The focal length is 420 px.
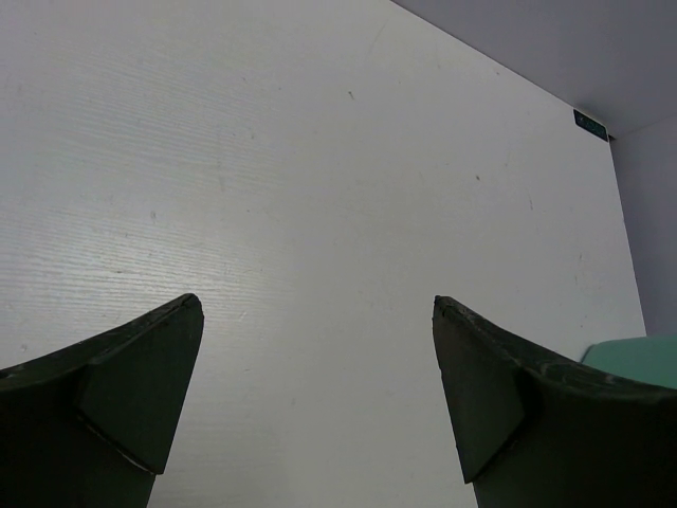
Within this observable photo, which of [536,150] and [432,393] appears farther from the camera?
[536,150]

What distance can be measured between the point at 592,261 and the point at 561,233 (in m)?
0.09

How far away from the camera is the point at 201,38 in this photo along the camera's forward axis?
0.38 metres

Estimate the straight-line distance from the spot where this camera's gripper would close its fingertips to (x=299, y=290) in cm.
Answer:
22.9

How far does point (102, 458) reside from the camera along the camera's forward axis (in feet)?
0.28

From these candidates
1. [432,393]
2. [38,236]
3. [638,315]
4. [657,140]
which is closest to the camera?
[38,236]

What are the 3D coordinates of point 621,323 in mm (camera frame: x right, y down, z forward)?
(463, 104, 654)

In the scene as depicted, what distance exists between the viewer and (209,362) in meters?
0.32

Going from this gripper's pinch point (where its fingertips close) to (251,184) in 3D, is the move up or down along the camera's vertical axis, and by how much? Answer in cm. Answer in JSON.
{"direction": "up", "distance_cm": 8.3}

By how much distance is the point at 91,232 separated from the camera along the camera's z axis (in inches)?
11.87

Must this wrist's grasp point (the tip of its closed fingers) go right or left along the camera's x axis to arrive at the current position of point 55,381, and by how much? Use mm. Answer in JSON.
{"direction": "left", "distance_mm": 43}

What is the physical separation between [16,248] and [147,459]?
24.3 centimetres

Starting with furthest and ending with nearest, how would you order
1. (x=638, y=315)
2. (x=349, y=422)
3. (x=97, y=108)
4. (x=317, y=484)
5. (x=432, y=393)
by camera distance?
(x=638, y=315), (x=432, y=393), (x=349, y=422), (x=317, y=484), (x=97, y=108)

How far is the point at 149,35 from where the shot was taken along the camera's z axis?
35.7 centimetres

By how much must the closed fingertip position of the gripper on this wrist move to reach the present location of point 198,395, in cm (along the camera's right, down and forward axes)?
(-9.5, 8.7, 16.4)

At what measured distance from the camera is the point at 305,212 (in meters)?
0.40

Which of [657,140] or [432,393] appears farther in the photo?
[657,140]

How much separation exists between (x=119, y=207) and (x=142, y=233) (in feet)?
0.08

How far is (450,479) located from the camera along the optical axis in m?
0.41

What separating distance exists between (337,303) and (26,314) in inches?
9.50

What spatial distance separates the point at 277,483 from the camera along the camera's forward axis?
0.33 metres

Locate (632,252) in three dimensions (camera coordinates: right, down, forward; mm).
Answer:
(567, -11, 773)

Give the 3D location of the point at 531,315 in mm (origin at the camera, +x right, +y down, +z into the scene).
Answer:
(263, 76, 540)

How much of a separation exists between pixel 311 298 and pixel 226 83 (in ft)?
0.71

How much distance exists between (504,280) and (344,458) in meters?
0.30

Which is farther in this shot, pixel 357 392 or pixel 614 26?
pixel 614 26

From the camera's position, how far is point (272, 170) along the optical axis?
39.1 centimetres
